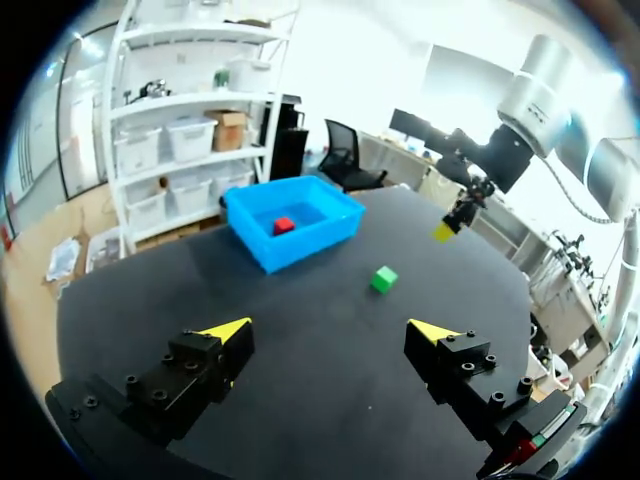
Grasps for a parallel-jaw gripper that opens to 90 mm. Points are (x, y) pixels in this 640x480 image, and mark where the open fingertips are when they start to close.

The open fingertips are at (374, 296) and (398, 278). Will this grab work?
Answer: Yes

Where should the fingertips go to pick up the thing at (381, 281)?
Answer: [[371, 273], [393, 291]]

